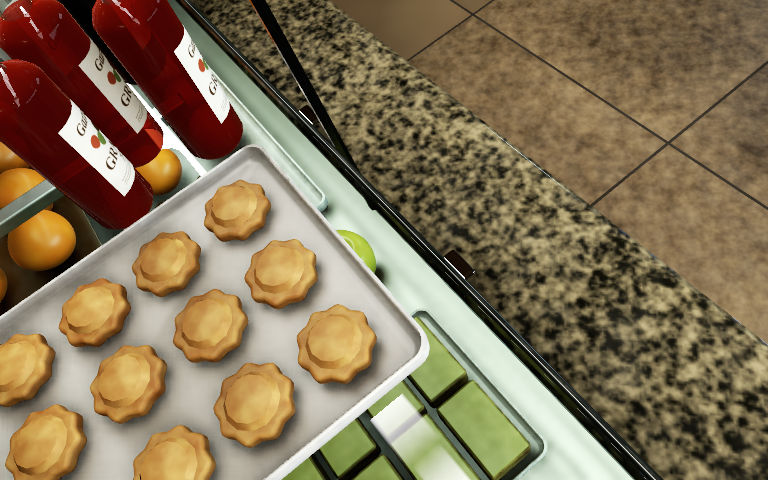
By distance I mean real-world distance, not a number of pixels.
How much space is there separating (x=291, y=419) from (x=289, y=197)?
0.15 metres

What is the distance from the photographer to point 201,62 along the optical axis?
36.8 cm

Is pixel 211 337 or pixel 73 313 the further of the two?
pixel 73 313

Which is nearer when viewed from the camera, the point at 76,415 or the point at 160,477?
the point at 160,477

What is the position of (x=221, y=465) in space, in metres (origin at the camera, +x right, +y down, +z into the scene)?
(-0.086, 0.120, 0.308)

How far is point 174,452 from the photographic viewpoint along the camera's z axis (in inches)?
11.80

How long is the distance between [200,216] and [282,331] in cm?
11.0

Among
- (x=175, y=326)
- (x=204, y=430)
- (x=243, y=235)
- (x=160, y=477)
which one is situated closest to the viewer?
(x=160, y=477)

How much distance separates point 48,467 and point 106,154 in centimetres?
18.3

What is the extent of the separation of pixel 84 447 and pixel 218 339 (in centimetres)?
9.6

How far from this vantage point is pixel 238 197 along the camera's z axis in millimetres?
375

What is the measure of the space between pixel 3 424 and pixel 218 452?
14.2cm

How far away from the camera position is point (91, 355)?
357mm

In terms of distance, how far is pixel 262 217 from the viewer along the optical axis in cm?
37.3

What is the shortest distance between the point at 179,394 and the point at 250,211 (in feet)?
0.39

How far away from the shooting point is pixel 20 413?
34.7 centimetres

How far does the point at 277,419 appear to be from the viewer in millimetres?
303

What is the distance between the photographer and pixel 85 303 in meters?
0.36

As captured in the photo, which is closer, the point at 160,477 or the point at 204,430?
the point at 160,477

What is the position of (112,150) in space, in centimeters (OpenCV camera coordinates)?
(-17.3, -5.7, 37.0)

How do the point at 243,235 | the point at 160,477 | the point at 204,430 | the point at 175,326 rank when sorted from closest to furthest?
the point at 160,477 < the point at 204,430 < the point at 175,326 < the point at 243,235

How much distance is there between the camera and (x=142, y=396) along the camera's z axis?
1.066 ft

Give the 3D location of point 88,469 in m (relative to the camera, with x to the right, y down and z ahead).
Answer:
(-0.164, 0.127, 0.321)
